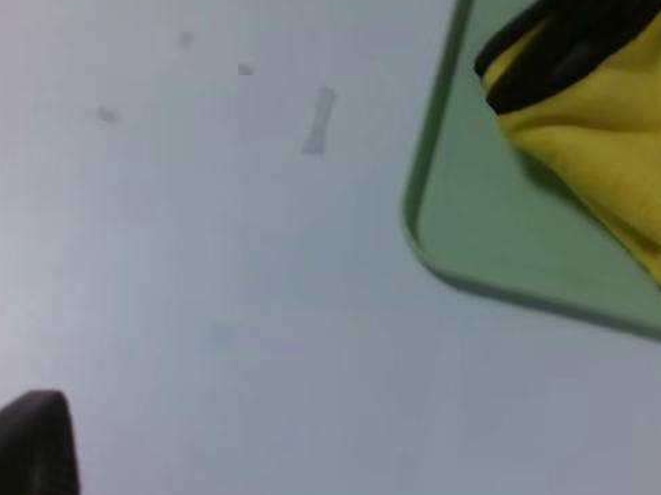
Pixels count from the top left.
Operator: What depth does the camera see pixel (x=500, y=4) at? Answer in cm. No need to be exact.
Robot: Roughly 42cm.
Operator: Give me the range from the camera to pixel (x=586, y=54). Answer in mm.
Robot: Roughly 365mm.
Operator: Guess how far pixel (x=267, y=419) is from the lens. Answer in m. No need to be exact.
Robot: Roughly 0.36m.
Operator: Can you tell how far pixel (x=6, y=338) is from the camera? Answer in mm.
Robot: Roughly 376mm.
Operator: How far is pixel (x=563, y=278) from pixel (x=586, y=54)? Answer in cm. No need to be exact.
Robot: Roughly 10cm.
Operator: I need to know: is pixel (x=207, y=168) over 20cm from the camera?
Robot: Yes.
